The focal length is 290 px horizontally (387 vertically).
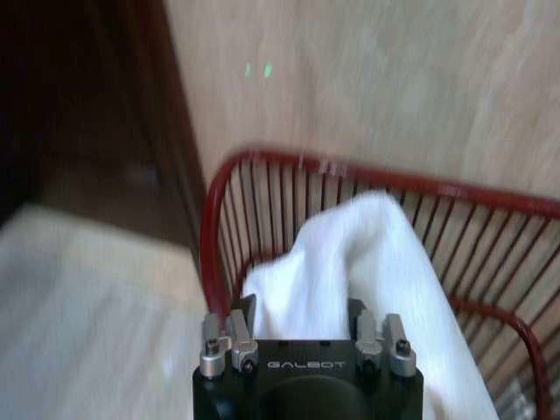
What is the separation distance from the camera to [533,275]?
314mm

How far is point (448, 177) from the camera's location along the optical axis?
305 mm

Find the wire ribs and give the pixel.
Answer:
(262, 218)

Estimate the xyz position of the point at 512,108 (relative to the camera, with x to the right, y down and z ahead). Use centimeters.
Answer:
(20.5, -6.9, 25.2)

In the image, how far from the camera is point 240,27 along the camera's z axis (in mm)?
300

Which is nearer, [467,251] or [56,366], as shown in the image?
[467,251]

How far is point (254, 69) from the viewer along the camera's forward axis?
321 mm

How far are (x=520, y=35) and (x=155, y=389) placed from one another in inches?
29.39

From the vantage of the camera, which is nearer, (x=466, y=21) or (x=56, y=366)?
(x=466, y=21)

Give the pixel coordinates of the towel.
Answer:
(359,262)

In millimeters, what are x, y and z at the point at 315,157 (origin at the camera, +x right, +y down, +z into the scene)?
(40, -49, 344)

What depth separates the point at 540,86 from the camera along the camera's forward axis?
238mm

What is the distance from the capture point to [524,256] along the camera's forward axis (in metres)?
0.31

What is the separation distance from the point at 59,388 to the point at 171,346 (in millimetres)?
254

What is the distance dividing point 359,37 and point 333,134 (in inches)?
3.34

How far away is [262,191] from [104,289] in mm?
631

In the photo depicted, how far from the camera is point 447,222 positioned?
0.33m

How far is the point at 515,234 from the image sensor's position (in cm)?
30.0

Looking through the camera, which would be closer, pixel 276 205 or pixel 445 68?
pixel 445 68
